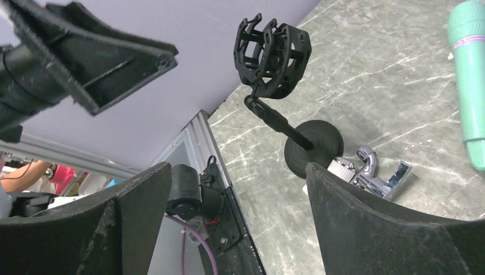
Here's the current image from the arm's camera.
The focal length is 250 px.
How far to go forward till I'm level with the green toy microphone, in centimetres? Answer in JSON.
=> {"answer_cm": 25.5}
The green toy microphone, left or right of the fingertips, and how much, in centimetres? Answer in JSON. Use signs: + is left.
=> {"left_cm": -30.1}
